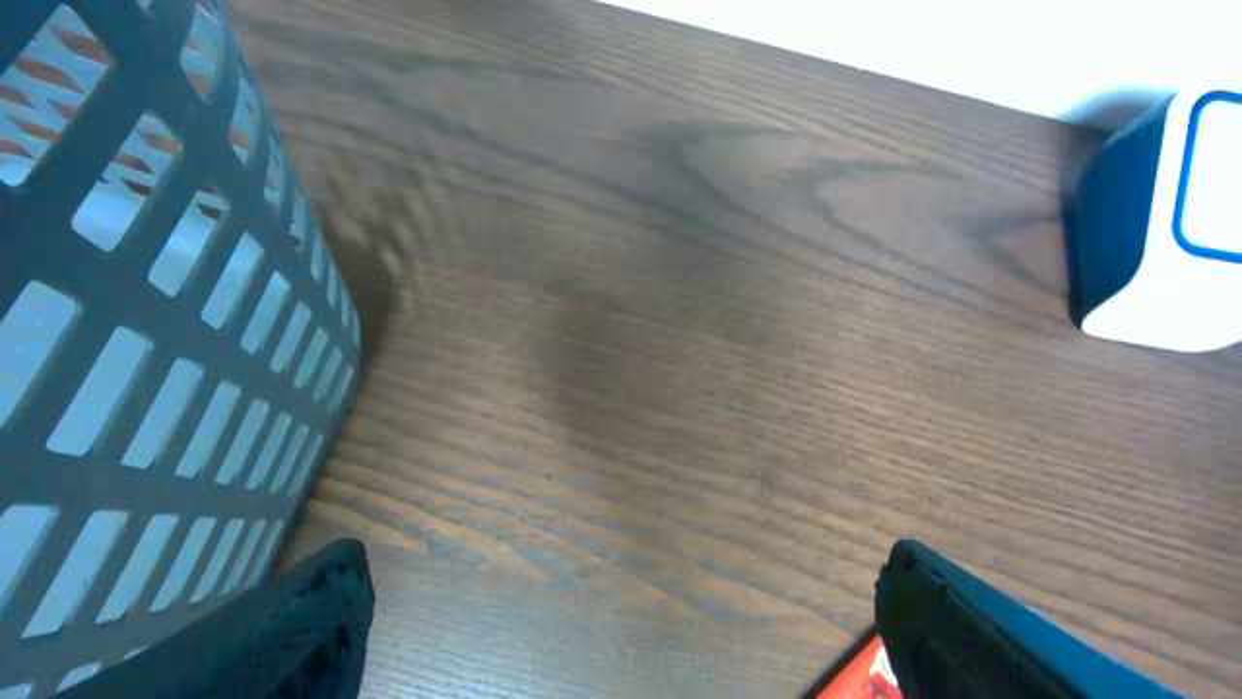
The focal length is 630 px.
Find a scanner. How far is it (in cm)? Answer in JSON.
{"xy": [1161, 232], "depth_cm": 31.6}
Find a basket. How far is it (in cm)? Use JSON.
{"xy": [136, 332], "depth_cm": 12.9}
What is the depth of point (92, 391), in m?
0.122
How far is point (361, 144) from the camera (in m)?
0.365
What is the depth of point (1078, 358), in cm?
36.4
